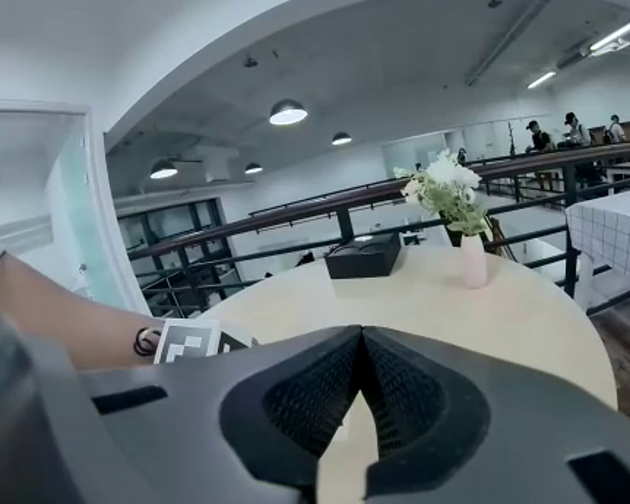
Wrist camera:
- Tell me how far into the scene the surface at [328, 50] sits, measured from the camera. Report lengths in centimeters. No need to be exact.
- 279 centimeters
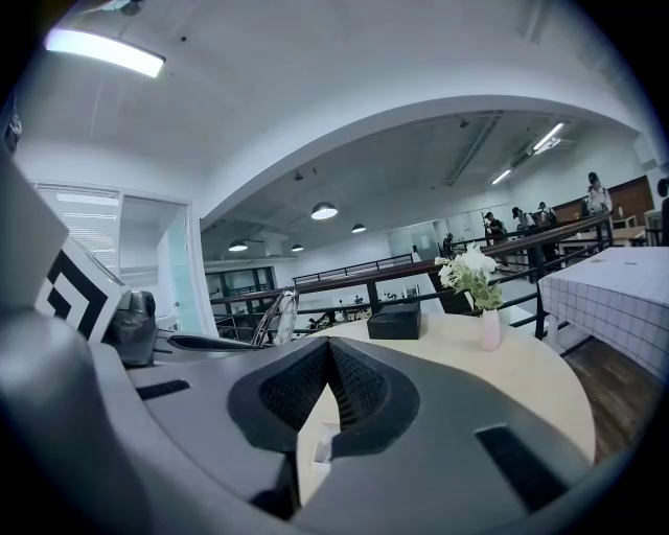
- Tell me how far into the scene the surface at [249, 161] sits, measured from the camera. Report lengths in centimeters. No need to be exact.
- 140 centimeters
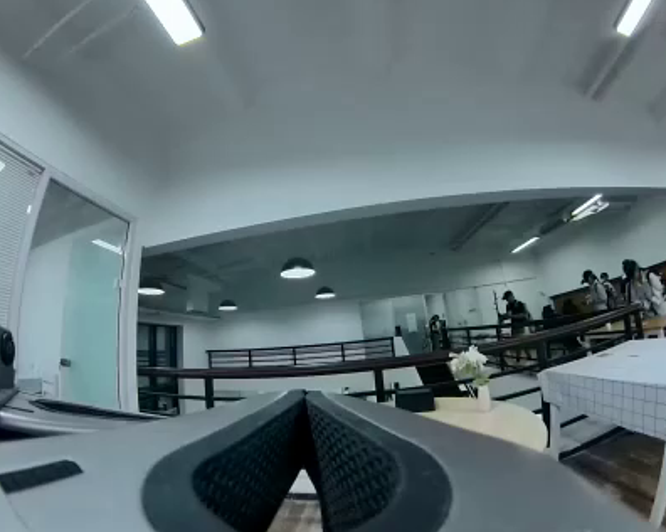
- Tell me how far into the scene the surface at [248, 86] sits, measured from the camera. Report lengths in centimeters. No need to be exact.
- 218 centimeters
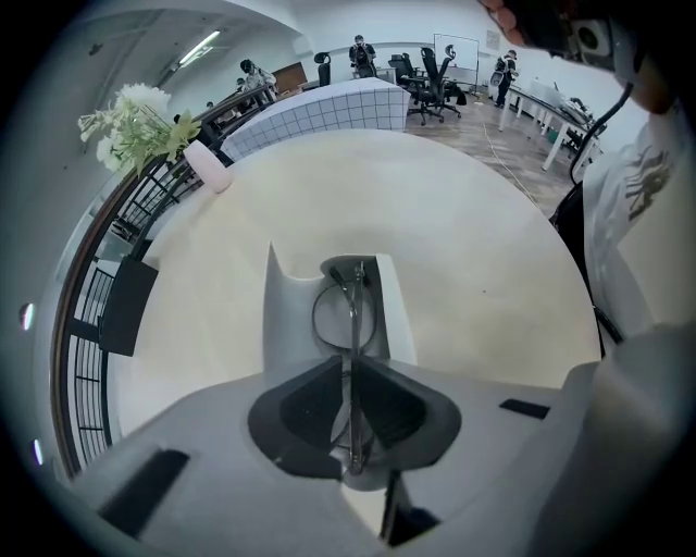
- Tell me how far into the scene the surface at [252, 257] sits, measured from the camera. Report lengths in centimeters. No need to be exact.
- 18 centimeters
